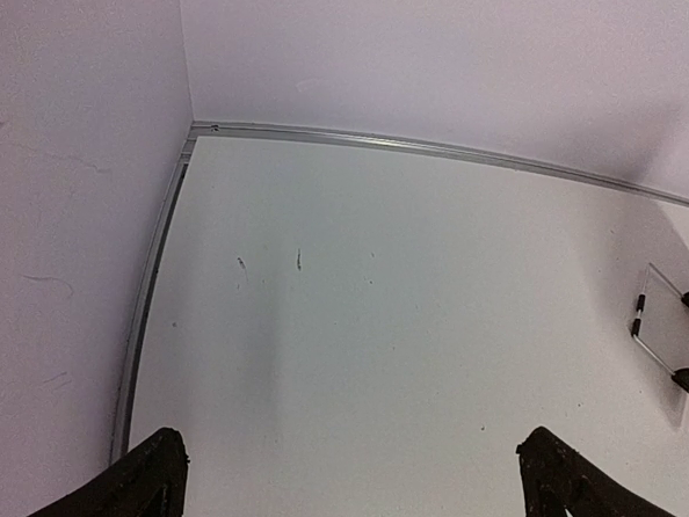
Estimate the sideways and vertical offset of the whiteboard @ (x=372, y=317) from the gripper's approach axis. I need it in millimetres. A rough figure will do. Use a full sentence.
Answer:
The gripper should go 16 mm to the right and 147 mm down.
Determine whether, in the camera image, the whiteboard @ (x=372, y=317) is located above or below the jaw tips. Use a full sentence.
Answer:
The whiteboard @ (x=372, y=317) appears above the jaw tips in the camera image.
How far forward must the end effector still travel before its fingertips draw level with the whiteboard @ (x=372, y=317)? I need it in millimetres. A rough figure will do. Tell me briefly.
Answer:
Around 274 mm to go.
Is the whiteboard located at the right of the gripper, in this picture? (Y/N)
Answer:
Y
